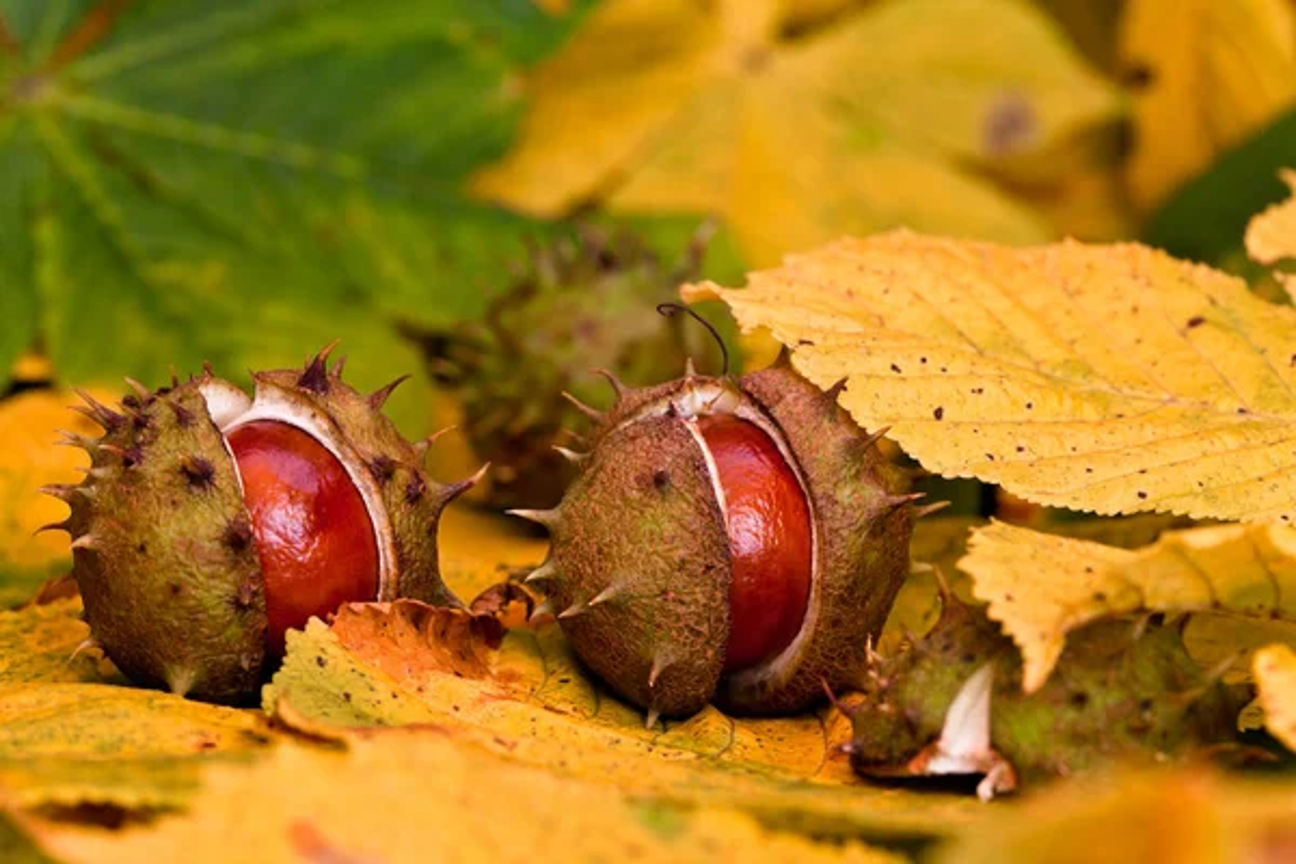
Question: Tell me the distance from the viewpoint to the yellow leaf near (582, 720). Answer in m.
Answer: 0.302 m.

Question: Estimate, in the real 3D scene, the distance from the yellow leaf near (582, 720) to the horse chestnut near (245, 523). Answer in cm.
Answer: 5.0 cm.

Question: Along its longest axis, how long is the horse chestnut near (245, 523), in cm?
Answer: 5.3 cm.

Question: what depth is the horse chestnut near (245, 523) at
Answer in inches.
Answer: 11.7 in.

